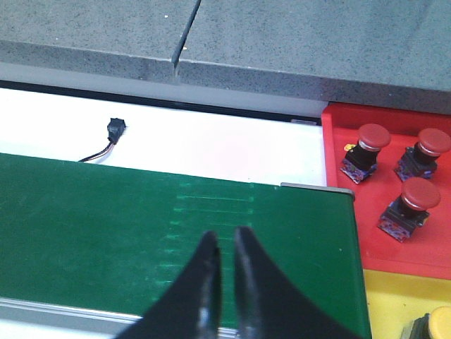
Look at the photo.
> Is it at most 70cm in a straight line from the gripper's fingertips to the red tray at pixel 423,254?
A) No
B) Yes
B) Yes
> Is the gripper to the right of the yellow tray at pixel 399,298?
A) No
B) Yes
A) No
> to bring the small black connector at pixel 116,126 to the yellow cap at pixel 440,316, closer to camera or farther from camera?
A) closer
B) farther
A) closer
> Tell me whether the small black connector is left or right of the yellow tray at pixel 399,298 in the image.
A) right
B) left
B) left
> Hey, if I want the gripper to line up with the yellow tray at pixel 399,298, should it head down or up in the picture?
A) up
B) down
B) down
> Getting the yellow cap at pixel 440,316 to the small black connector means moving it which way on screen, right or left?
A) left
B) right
A) left
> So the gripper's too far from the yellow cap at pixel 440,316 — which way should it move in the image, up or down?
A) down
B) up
A) down
